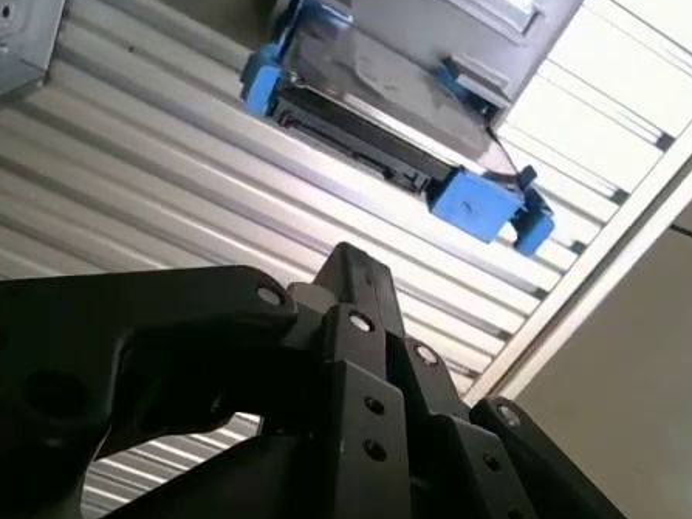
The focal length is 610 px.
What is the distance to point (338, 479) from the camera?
0.071 metres

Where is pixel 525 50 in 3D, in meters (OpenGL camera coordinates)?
(0.096, 0.111, -0.336)

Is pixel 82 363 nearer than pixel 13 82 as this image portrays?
Yes

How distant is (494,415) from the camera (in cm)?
11.0

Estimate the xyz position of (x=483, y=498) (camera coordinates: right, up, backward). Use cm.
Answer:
(1.8, -3.2, -7.9)

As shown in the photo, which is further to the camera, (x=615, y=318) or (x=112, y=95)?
(x=615, y=318)

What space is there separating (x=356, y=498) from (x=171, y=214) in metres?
0.343

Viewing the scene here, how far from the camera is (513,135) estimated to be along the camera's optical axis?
14.41 inches

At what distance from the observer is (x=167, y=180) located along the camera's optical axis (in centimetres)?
37.9

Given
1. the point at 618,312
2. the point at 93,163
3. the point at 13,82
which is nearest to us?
the point at 13,82

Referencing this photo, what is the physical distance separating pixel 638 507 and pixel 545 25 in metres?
1.734

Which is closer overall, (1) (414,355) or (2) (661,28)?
(1) (414,355)

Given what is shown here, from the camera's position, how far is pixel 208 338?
96mm

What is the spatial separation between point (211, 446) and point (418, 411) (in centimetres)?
41.7

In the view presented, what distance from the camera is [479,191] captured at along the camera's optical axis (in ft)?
0.701

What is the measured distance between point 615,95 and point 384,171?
206 millimetres

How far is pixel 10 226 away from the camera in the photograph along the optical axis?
39.3 cm

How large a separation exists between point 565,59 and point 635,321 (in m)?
1.142

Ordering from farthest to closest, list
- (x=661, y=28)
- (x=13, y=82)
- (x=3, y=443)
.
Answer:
(x=661, y=28)
(x=13, y=82)
(x=3, y=443)

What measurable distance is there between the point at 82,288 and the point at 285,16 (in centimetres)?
24.4

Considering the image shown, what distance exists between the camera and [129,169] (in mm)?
375

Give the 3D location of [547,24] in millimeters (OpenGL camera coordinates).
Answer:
(105, 122, -328)

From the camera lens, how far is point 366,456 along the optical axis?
7.8cm
